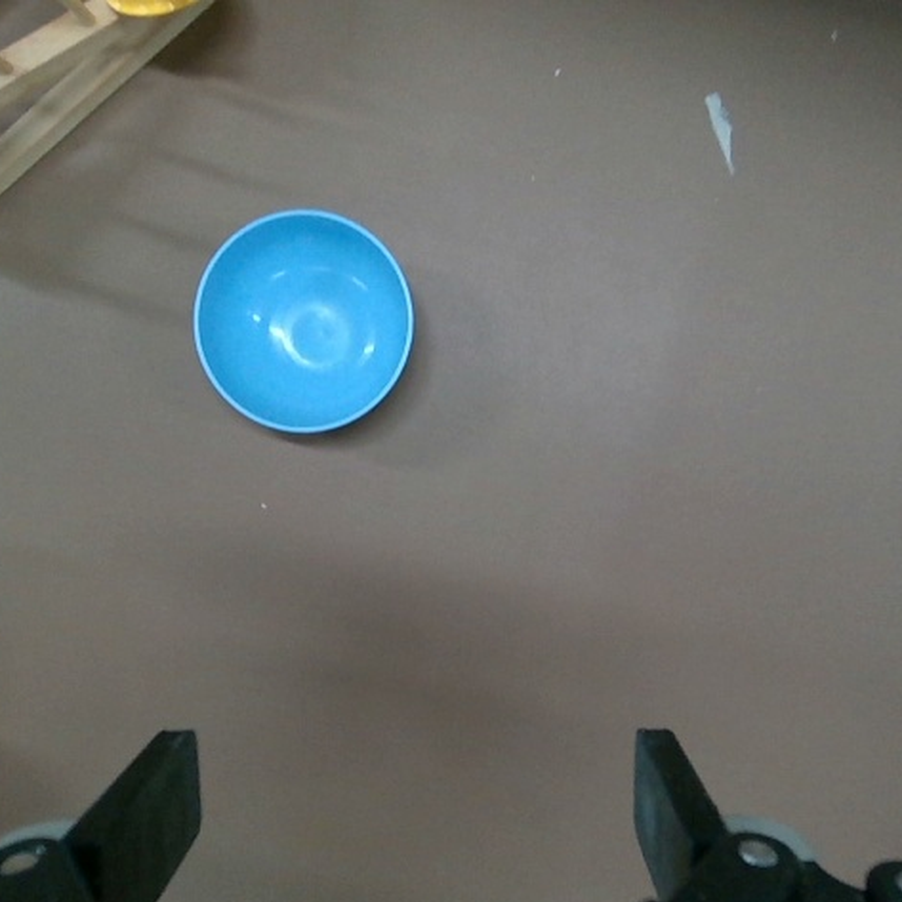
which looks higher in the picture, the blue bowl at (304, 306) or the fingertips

the blue bowl at (304, 306)

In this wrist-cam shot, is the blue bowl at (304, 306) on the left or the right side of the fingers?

left

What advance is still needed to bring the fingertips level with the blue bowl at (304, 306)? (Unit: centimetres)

33.5

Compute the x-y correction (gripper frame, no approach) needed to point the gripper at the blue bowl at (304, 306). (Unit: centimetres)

9.7 left, then 13.9 up

